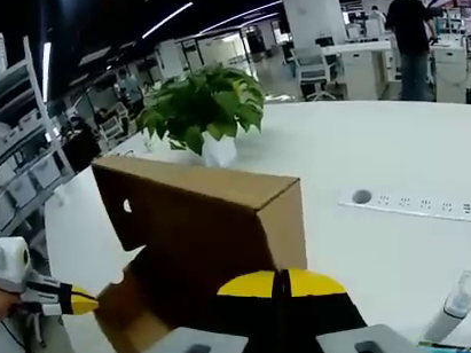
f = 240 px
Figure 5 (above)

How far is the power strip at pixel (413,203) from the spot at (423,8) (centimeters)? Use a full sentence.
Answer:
The actual distance between the power strip at pixel (413,203) and the spot at (423,8) is close to 244 centimeters.
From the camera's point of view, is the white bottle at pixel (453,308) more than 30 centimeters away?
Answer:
no
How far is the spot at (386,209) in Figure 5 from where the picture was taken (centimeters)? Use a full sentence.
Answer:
The estimated depth of the spot at (386,209) in Figure 5 from the camera is 37 centimeters.
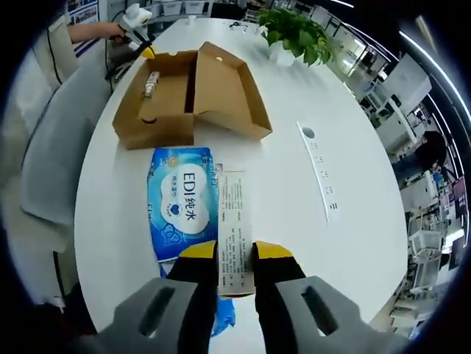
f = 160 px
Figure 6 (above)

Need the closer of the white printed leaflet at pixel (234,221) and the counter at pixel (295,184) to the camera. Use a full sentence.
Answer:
Comparing the white printed leaflet at pixel (234,221) with the counter at pixel (295,184), the nearer to the camera is the white printed leaflet.
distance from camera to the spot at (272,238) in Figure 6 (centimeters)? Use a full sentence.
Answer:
From the lens, the spot at (272,238) in Figure 6 is about 26 centimeters away.
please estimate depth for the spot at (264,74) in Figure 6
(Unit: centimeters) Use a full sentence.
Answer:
From where the picture was taken, the spot at (264,74) in Figure 6 is about 49 centimeters away.
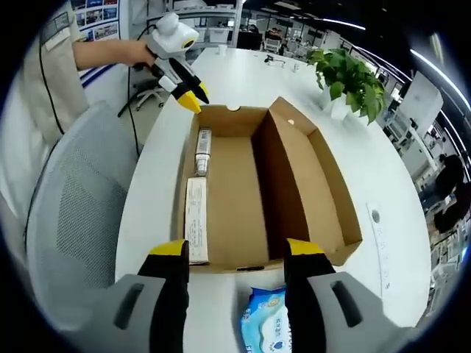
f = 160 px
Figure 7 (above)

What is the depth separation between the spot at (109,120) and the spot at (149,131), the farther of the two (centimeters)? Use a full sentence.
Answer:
Relative to the spot at (109,120), the spot at (149,131) is further back by 122 centimeters.
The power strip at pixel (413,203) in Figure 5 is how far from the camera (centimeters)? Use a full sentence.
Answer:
Looking through the camera, the power strip at pixel (413,203) in Figure 5 is about 35 centimeters away.
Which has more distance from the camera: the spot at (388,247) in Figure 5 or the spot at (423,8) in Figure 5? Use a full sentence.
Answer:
Of the spot at (423,8) in Figure 5 and the spot at (388,247) in Figure 5, the one sitting further away is the spot at (423,8) in Figure 5.
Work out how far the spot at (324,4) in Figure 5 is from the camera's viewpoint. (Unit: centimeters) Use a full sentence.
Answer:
The range from the camera to the spot at (324,4) in Figure 5 is 392 centimeters.
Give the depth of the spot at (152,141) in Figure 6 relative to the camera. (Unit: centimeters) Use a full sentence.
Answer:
The camera sees the spot at (152,141) in Figure 6 at a depth of 27 centimeters.
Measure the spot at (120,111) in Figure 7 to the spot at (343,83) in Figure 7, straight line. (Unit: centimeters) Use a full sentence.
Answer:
The distance separating the spot at (120,111) in Figure 7 and the spot at (343,83) in Figure 7 is roughly 232 centimeters.
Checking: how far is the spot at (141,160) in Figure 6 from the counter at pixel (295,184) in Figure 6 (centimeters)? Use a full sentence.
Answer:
A string stretched from the spot at (141,160) in Figure 6 to the counter at pixel (295,184) in Figure 6 would measure 33 centimeters.
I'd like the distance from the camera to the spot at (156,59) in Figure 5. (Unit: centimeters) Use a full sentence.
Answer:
The camera's distance to the spot at (156,59) in Figure 5 comes out to 577 centimeters.
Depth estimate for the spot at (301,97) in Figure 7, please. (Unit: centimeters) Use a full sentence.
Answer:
The estimated depth of the spot at (301,97) in Figure 7 from the camera is 59 centimeters.
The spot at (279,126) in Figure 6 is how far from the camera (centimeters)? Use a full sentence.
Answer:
The range from the camera to the spot at (279,126) in Figure 6 is 38 centimeters.
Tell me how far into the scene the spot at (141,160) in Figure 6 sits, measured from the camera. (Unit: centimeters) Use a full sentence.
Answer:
The distance between the lens and the spot at (141,160) in Figure 6 is 27 centimeters.
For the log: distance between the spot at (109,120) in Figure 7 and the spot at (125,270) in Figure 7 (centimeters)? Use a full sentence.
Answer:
The segment joining the spot at (109,120) in Figure 7 and the spot at (125,270) in Figure 7 has a length of 30 centimeters.
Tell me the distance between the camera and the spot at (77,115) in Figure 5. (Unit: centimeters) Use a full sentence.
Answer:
The depth of the spot at (77,115) in Figure 5 is 514 centimeters.
